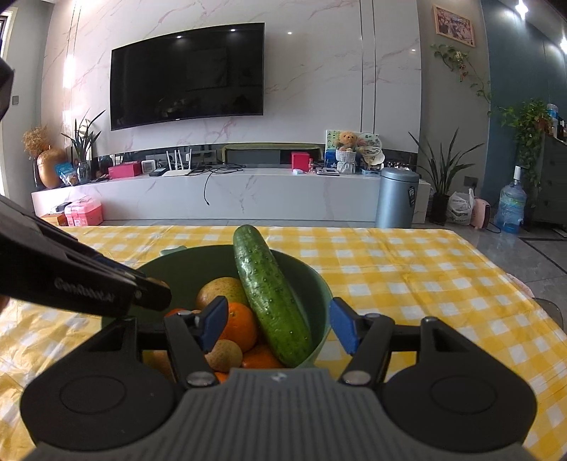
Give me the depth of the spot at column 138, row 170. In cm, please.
183.6 cm
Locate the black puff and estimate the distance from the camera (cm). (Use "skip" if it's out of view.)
skip
